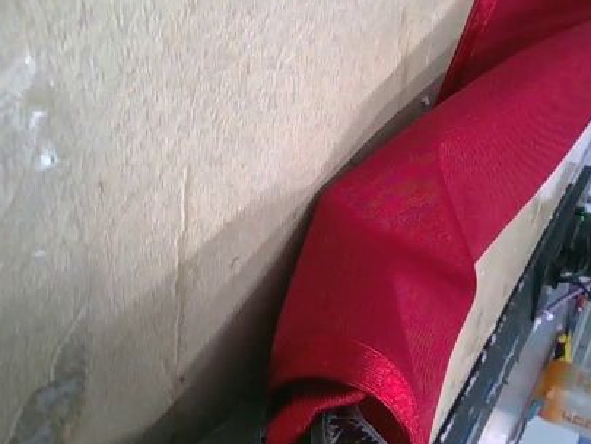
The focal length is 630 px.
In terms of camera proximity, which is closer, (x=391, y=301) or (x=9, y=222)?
(x=9, y=222)

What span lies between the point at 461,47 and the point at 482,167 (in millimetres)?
46

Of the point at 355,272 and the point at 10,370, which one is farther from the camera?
the point at 355,272

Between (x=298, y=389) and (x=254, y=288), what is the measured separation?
0.025 metres

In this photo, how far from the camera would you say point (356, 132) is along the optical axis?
15.3 cm

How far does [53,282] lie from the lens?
0.280 feet

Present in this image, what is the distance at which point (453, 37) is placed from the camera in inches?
7.52

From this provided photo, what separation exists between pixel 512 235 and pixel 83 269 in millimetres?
376

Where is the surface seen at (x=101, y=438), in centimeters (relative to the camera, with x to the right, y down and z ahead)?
(-3.2, 3.5, 10.2)

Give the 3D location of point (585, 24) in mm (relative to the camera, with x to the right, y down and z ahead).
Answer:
(97, -66, 208)

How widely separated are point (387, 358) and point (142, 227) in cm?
5.3

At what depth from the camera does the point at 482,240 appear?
18.2cm

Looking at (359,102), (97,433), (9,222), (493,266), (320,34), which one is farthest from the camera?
(493,266)

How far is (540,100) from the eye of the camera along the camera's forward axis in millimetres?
187

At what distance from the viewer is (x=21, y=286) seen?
3.18 inches

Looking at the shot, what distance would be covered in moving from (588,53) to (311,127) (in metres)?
0.119

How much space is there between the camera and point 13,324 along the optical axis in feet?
0.267

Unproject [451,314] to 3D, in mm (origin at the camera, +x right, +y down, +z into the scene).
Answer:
(41, 24, 161)

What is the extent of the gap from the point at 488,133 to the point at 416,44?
1.22 inches

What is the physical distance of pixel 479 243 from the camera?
0.595 ft

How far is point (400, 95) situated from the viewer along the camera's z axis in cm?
16.9

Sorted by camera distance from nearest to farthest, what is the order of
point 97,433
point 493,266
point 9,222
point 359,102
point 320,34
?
point 9,222 → point 97,433 → point 320,34 → point 359,102 → point 493,266
